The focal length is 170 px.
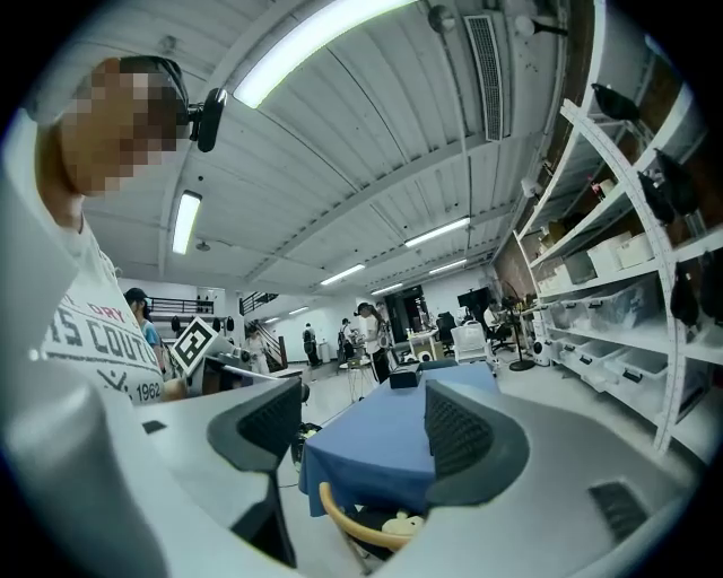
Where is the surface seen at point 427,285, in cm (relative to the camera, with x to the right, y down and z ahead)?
(191.6, -23.0, 478.9)

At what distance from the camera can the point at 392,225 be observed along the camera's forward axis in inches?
115.43

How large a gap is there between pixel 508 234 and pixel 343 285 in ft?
14.370

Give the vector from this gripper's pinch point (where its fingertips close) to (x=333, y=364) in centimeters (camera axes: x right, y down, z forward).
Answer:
(-84.4, 210.0, 478.3)

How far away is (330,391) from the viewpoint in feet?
10.945

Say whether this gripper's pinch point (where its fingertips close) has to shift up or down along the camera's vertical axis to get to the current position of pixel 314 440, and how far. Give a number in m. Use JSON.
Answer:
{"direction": "down", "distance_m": 0.429}

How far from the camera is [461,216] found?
297.4 cm

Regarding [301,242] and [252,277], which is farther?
[252,277]

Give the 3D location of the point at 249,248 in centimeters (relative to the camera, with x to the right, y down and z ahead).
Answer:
(-186.4, -72.8, 246.9)

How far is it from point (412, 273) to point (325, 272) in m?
2.333

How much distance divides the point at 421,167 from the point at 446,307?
12.748 ft

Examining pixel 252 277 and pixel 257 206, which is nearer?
pixel 257 206

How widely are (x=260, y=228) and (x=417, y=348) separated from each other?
3.918 meters

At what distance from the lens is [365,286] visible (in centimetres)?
496.6

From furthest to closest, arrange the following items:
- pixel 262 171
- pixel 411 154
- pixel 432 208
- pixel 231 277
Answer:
pixel 231 277
pixel 432 208
pixel 411 154
pixel 262 171

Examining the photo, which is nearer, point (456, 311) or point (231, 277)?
point (231, 277)

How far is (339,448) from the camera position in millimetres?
391

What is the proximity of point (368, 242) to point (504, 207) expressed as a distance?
3004 mm

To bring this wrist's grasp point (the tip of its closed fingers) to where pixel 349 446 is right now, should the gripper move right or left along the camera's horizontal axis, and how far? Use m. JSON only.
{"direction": "left", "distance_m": 0.029}

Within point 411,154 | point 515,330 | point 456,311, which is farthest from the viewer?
point 456,311

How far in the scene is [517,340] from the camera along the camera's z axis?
2.022 m

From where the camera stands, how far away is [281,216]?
214.3 centimetres

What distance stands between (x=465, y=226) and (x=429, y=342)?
8.675ft

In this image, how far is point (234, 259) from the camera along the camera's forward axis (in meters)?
2.735

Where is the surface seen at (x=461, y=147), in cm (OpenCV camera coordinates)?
(111.0, -162.9, 139.3)

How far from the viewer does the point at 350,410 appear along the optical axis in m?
0.653

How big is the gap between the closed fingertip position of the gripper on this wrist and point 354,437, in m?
0.534
